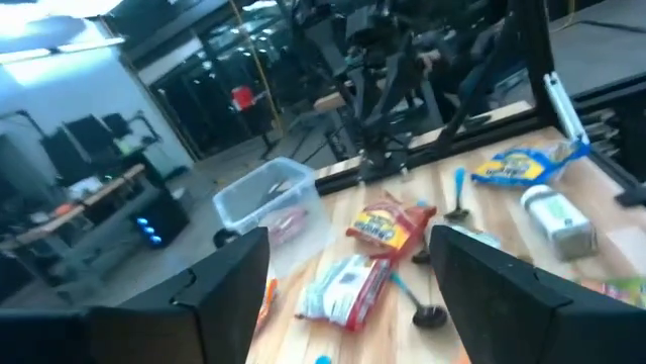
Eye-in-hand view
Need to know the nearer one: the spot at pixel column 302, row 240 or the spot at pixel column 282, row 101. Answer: the spot at pixel column 302, row 240
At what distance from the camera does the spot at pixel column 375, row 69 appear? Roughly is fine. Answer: approx. 51 centimetres
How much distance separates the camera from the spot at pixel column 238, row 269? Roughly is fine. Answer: approx. 8 centimetres
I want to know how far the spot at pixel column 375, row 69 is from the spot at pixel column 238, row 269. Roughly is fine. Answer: approx. 48 centimetres
